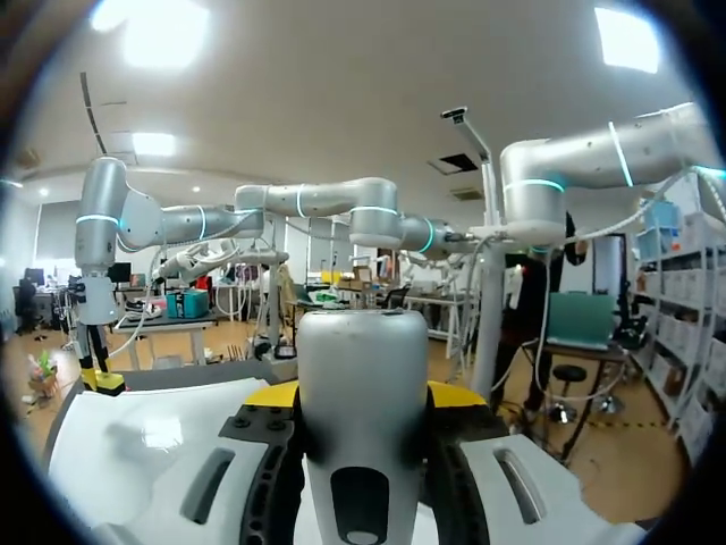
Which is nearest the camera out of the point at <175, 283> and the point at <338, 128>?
Should be the point at <338, 128>.
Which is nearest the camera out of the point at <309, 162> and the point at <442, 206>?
Should be the point at <309, 162>.
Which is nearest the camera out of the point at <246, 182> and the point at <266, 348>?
Should be the point at <266, 348>.
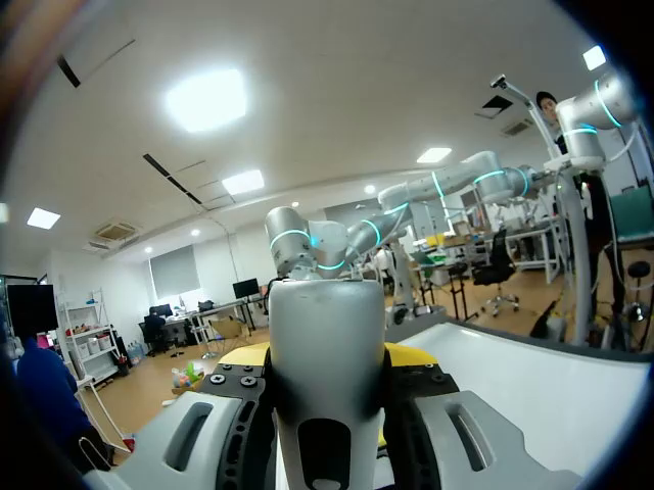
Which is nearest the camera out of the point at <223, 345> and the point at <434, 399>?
Should be the point at <434, 399>.
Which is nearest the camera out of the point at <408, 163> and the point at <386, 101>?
Should be the point at <386, 101>.
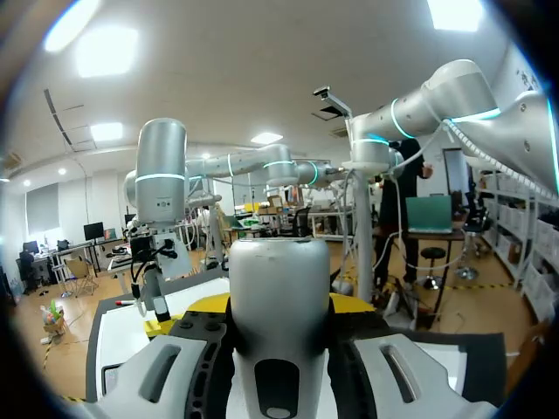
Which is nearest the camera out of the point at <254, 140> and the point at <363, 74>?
Should be the point at <363, 74>.
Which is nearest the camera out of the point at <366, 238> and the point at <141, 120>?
Should be the point at <366, 238>.
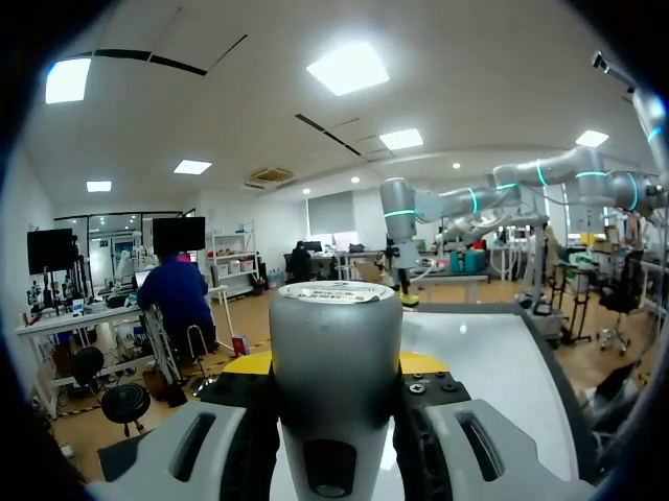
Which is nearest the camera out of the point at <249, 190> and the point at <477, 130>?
Should be the point at <477, 130>.
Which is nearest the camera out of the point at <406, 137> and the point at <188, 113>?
Should be the point at <188, 113>.
